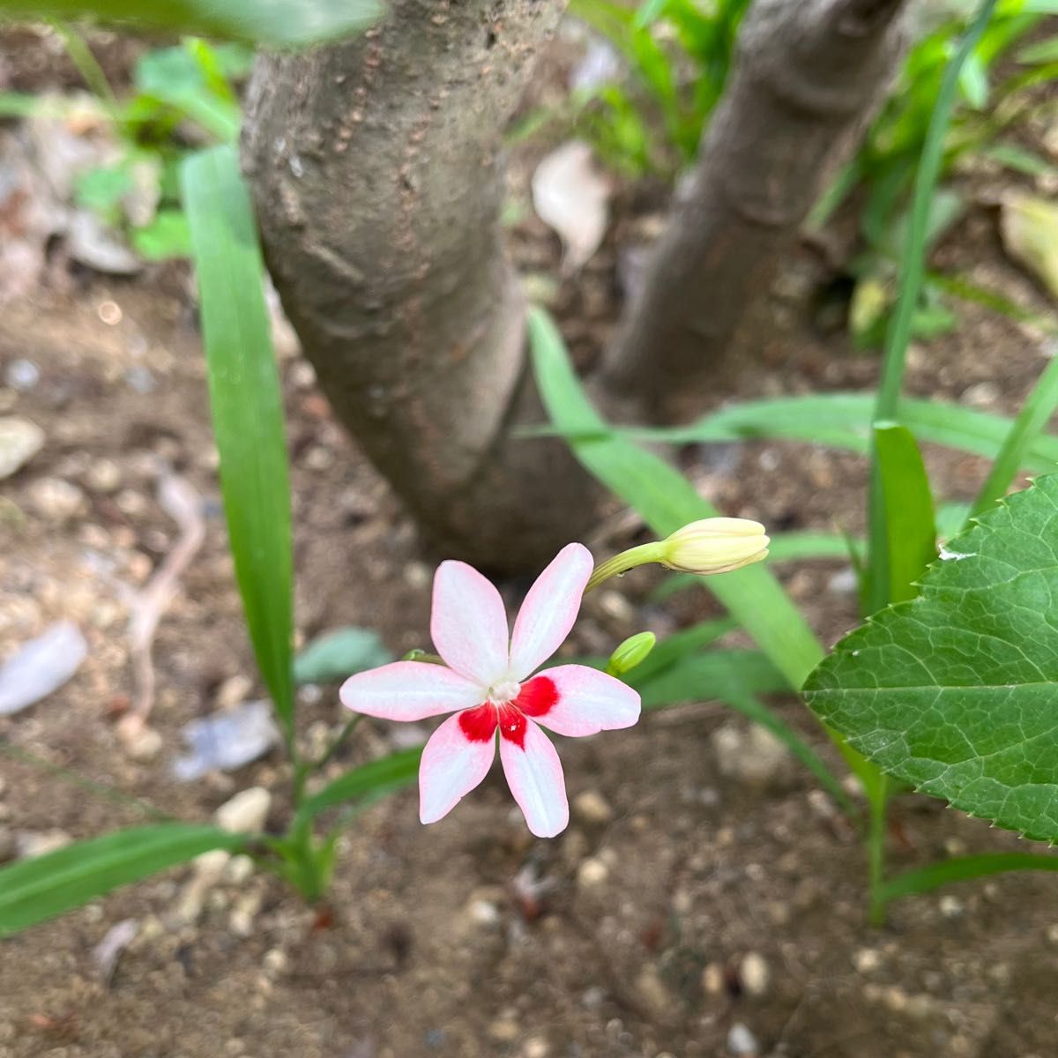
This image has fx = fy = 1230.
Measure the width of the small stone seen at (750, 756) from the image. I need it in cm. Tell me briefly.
Around 1.0 centimetres, I'd say.
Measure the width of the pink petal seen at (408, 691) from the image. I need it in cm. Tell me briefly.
Around 0.6 centimetres, I'd say.
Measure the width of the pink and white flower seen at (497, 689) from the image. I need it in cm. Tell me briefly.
Around 3.0 centimetres, I'd say.
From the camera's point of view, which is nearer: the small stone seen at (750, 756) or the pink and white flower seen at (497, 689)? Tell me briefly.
Should be the pink and white flower.
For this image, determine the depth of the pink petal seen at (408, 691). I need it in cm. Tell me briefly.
The camera is 13.2 centimetres from the pink petal seen at (408, 691).
